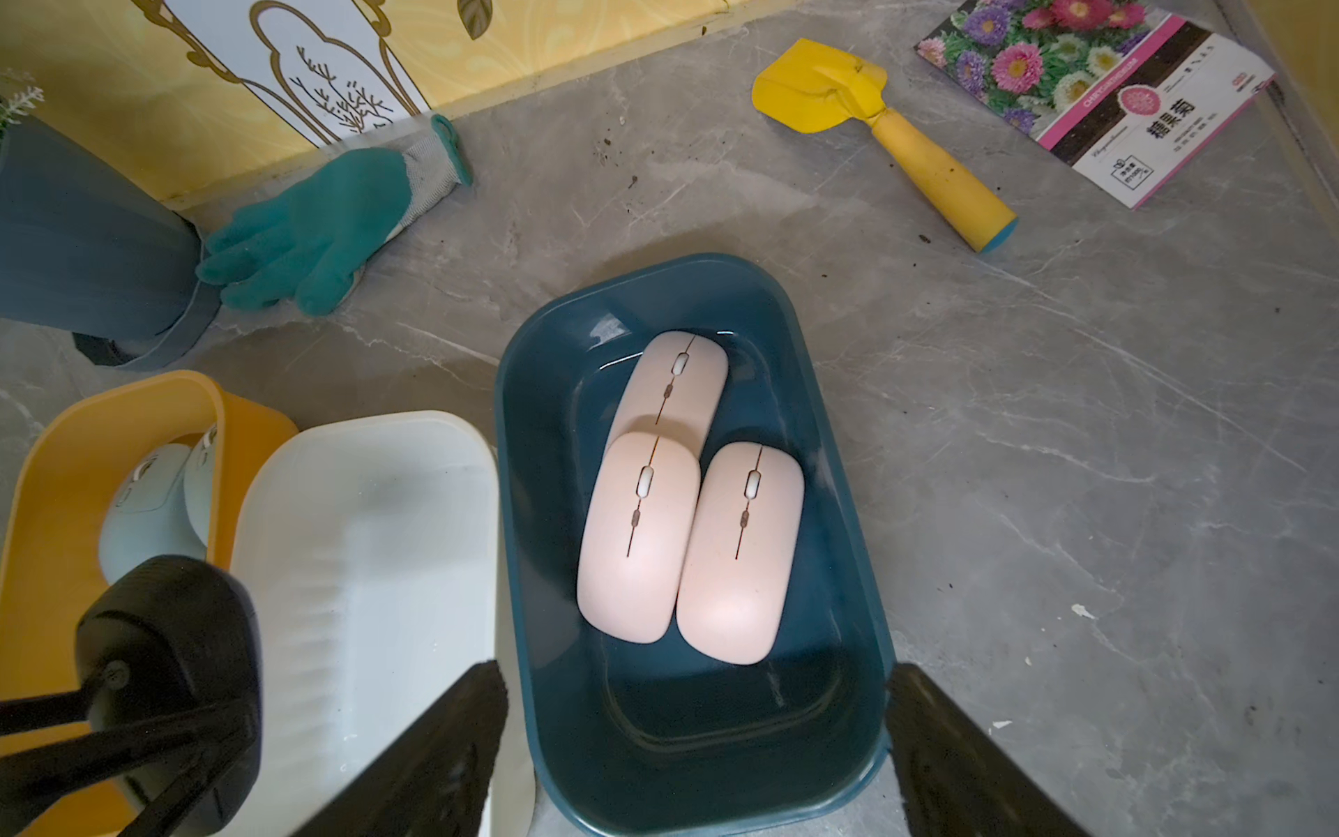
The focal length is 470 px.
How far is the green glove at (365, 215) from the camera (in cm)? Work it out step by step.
True size ~ 21.7 cm
Endpoints: (222, 295), (464, 161)
Size in pixels = sqrt((464 - 222)**2 + (295 - 161)**2) = 277 px
Distance = focal length * true size / size in pixels = 470 * 21.7 / 277 = 36.8 cm
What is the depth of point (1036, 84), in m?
0.307
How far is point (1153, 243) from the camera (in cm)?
27.5
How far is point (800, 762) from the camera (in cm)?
21.5
